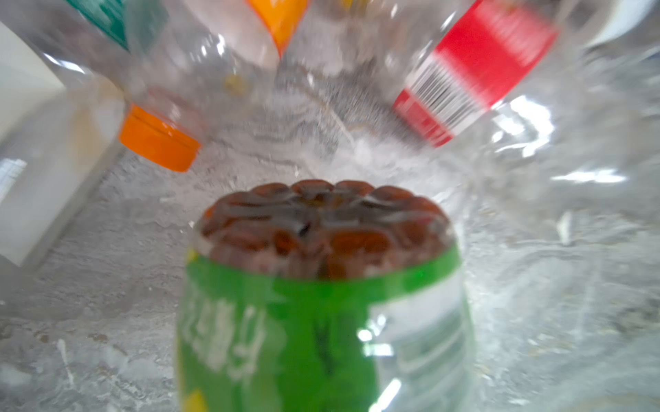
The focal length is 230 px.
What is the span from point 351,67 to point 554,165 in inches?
5.62

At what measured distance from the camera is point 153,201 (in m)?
0.143

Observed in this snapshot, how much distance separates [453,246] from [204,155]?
166 mm

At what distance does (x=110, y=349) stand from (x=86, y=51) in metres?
0.172

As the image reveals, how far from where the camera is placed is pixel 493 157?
147 mm

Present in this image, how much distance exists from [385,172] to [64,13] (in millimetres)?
214

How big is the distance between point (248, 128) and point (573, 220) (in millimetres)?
216

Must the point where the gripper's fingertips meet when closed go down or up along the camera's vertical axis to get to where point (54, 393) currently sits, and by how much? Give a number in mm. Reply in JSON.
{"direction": "down", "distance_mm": 56}

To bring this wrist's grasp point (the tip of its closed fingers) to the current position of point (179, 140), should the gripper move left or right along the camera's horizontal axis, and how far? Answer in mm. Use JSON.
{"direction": "left", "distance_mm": 64}

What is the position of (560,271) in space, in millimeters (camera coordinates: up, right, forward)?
(-36, 155, 151)

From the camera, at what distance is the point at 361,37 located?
0.470 feet

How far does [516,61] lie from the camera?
0.085m

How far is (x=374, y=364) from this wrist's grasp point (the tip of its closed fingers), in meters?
0.024

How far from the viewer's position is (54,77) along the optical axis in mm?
95

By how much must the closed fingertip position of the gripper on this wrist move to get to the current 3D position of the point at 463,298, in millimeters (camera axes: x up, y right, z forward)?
(-1, 91, 55)

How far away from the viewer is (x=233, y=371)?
9.3cm

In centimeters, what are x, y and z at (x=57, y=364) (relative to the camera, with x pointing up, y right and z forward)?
(-8.9, -16.8, 14.5)

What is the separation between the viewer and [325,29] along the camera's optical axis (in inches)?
5.61

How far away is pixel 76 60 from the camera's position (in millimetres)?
140

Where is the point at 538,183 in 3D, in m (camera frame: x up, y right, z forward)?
(0.018, 0.138, 0.149)

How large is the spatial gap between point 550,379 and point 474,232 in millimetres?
106

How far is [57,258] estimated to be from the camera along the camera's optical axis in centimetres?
14.3
